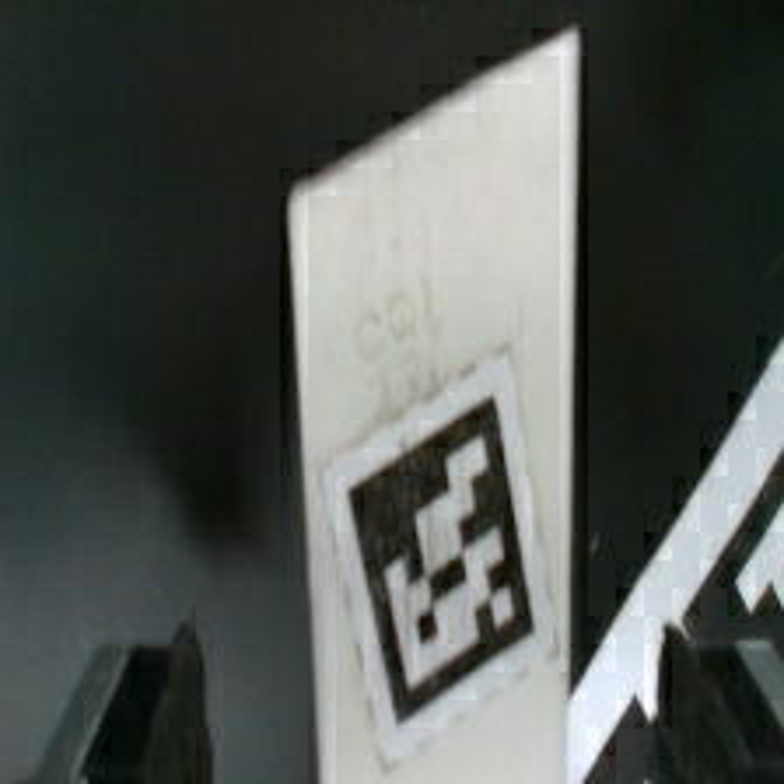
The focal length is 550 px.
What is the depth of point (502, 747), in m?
0.077
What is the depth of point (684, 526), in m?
0.118
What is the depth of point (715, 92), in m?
0.106
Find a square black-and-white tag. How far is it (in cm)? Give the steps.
Pixel: (435, 516)
Endpoints: (347, 580), (536, 542)
Apparent span = sqrt((536 - 347)**2 + (580 - 542)**2) = 193 px
True span ~ 2.5 cm
Depth = focal length * true span / apparent span = 550 * 2.5 / 193 = 7.1 cm
